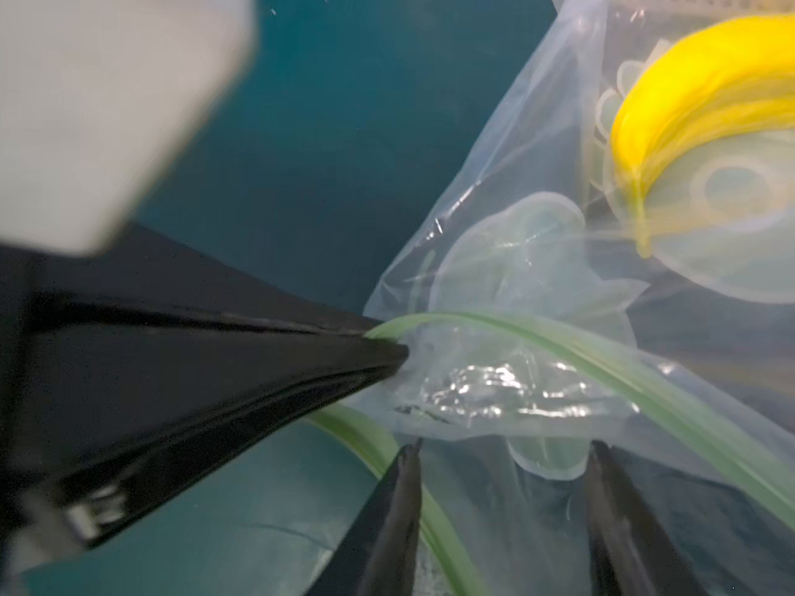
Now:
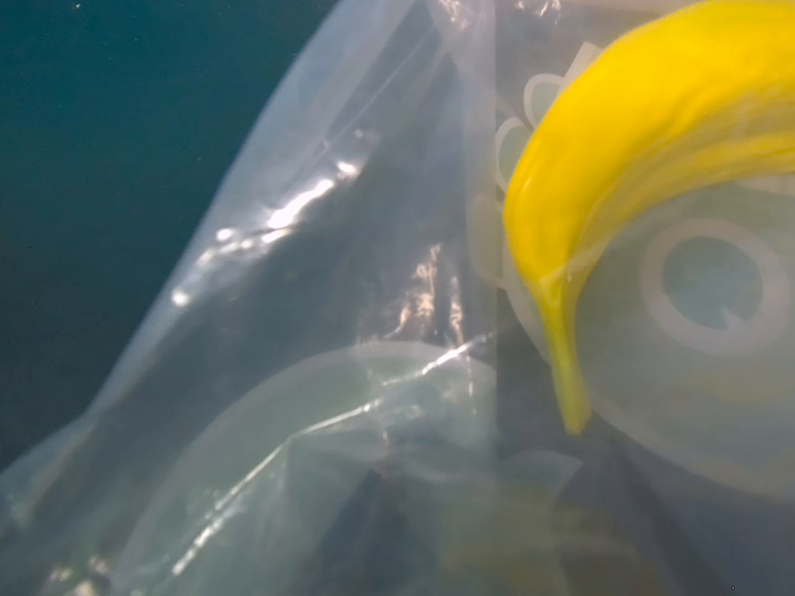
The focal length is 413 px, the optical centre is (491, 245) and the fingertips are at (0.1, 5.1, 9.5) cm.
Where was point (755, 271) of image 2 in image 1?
[766, 185]
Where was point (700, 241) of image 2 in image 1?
[732, 169]
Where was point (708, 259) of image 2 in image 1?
[736, 179]
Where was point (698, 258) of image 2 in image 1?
[729, 178]
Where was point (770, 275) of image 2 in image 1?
[775, 186]
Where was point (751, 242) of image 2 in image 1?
[765, 169]
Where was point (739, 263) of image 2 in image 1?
[755, 181]
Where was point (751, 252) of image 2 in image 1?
[764, 174]
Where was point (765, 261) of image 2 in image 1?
[773, 179]
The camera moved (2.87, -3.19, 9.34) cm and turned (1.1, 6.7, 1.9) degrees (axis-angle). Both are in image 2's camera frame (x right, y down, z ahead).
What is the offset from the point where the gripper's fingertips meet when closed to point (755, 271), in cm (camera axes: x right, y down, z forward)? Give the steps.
Match in image 1: (766, 185)
Lens distortion: small, but non-square pixels can throw off triangulation
Depth ≈ 12.6 cm
Right of the camera = (x − centre x) × depth / focal length = (755 − 491) × 12.6 / 413 = 8.1 cm
Down from the camera = (y − centre y) × depth / focal length = (271 − 245) × 12.6 / 413 = 0.8 cm
Offset = (right, down, depth) − fingertips = (8.1, 0.8, 12.6) − (0.1, 5.1, 9.5) = (8.0, -4.3, 3.1) cm
Is that point where the fingertips would close? no
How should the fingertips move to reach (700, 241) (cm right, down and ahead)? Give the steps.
Match in image 1: (732, 169)
Lens distortion: small, but non-square pixels can throw off triangulation
Depth ≈ 13.1 cm
Right of the camera = (x − centre x) × depth / focal length = (700 − 491) × 13.1 / 413 = 6.6 cm
Down from the camera = (y − centre y) × depth / focal length = (241 − 245) × 13.1 / 413 = -0.1 cm
Offset = (right, down, depth) − fingertips = (6.6, -0.1, 13.1) − (0.1, 5.1, 9.5) = (6.5, -5.2, 3.6) cm
Is that point where the fingertips would close? no
